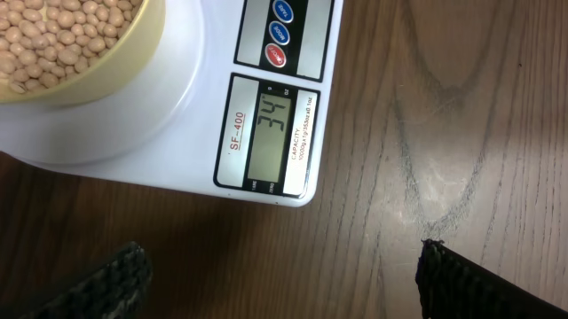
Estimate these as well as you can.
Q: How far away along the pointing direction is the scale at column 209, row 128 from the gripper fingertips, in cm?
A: around 8.7 cm
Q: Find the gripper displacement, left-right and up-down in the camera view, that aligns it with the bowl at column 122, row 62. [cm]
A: left by 6.7 cm / up by 5.6 cm
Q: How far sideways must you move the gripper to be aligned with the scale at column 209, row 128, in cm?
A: left by 4.3 cm
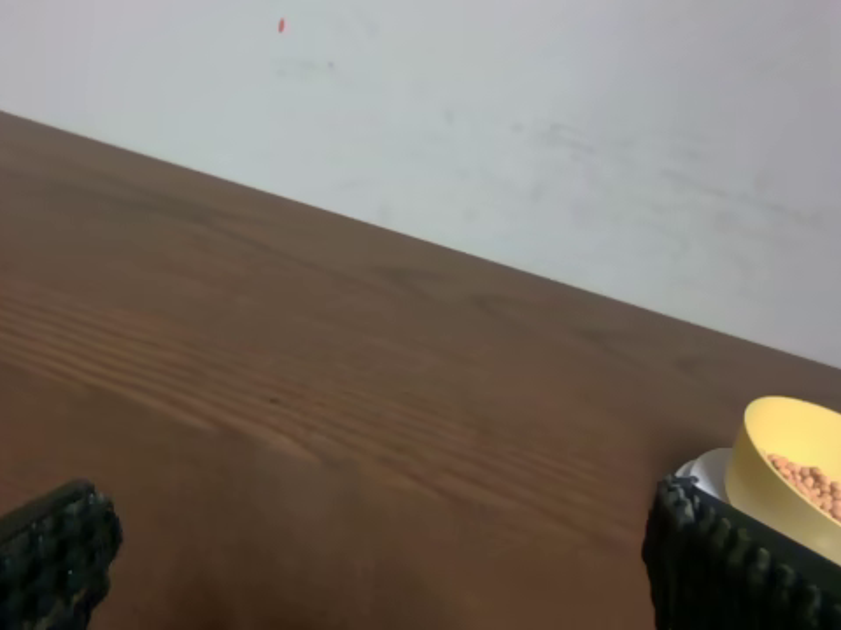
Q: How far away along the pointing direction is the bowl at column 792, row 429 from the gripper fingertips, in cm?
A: around 20.9 cm
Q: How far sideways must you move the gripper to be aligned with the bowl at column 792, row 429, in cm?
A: right by 24.9 cm
